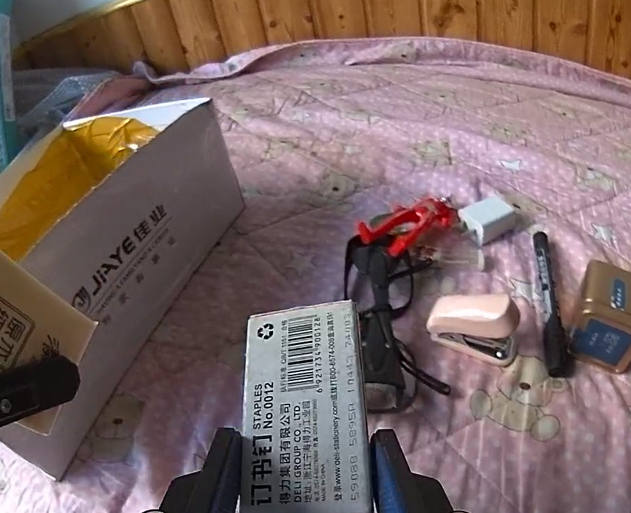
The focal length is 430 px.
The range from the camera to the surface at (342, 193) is 42 centimeters.
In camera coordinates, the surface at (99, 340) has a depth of 26 centimeters.
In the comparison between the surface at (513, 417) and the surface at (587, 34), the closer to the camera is the surface at (513, 417).
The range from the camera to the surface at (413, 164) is 44 centimeters.
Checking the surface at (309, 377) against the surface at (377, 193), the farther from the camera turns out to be the surface at (377, 193).
